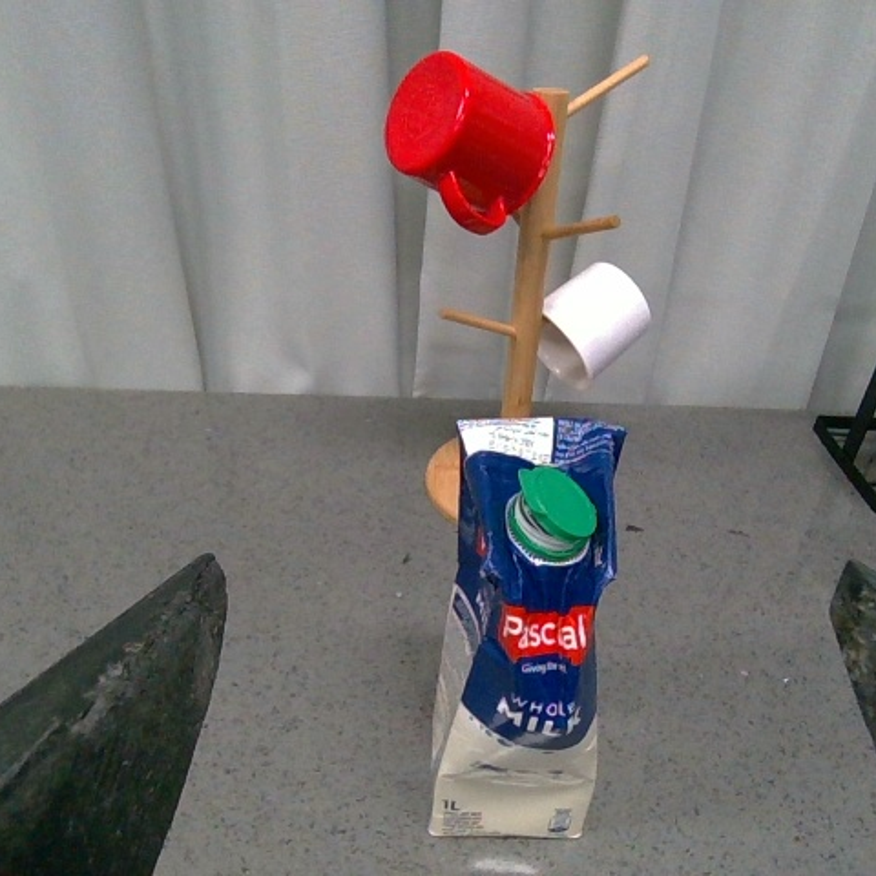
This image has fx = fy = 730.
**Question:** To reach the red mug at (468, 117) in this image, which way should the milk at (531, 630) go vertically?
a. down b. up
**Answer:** b

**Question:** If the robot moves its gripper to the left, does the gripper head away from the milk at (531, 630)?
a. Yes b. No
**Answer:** a

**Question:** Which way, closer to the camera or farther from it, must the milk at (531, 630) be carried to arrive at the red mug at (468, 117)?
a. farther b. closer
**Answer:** a

